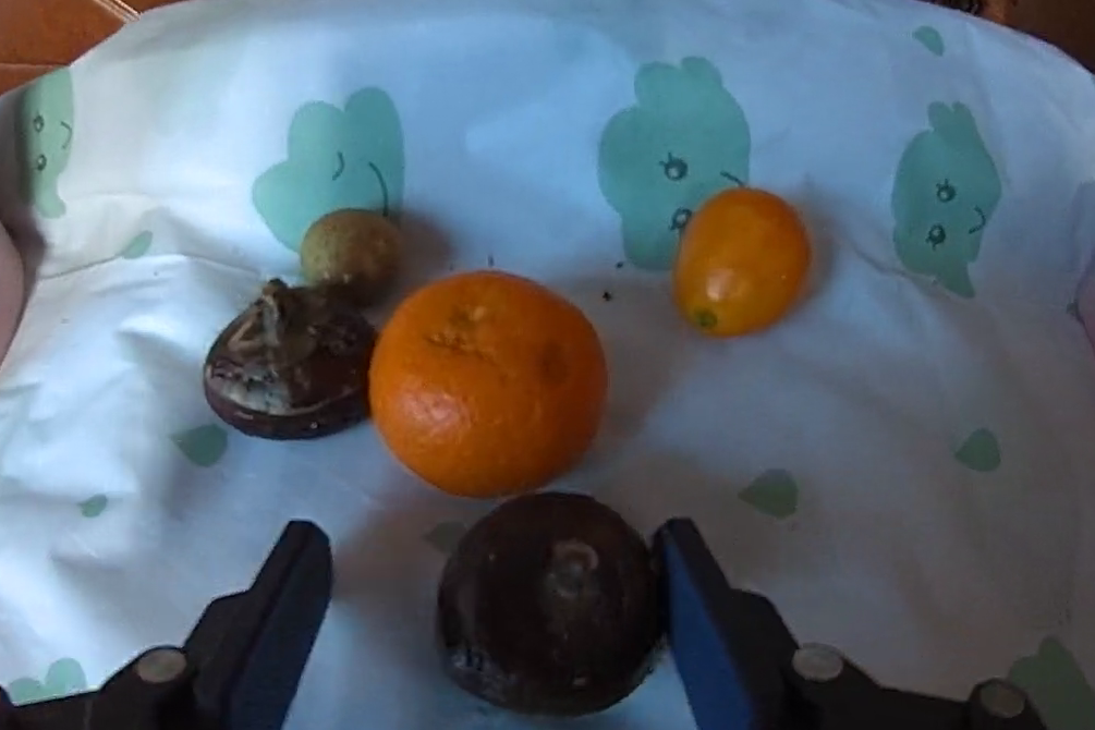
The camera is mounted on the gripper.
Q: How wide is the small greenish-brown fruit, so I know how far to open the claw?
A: 1.0 inches
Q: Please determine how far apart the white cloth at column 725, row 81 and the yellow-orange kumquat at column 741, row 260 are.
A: 2.2 inches
